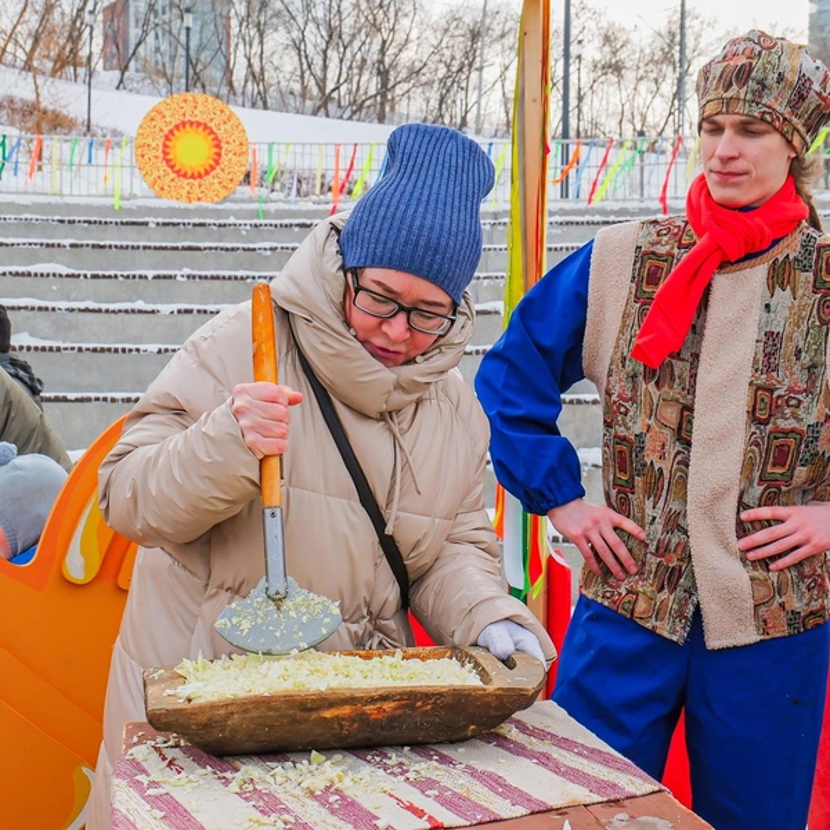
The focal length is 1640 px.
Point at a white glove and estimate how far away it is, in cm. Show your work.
Position in the image: (509, 641)
Opposite edges: (480, 634), (544, 652)
Span in the image = √((544 − 480)² + (652 − 634)²) = 66 px
Physical span ≈ 8.9 cm
Depth = focal length × physical span / span in the image = 1640 × 8.9 / 66 = 221.2 cm
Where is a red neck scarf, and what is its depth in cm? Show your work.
Position in the image: (708, 259)
Opposite edges: (631, 356), (787, 176)
Span in the image = √((787 − 631)² + (356 − 176)²) = 238 px
Physical span ≈ 35.3 cm
Depth = focal length × physical span / span in the image = 1640 × 35.3 / 238 = 243.2 cm
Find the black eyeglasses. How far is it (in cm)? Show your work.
Position in the image: (396, 307)
Opposite edges: (353, 293), (448, 329)
Span in the image = √((448 − 353)² + (329 − 293)²) = 102 px
Physical span ≈ 13.9 cm
Depth = focal length × physical span / span in the image = 1640 × 13.9 / 102 = 223.5 cm
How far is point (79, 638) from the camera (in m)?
2.99
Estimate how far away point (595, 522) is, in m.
2.52
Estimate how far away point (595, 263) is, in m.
2.54
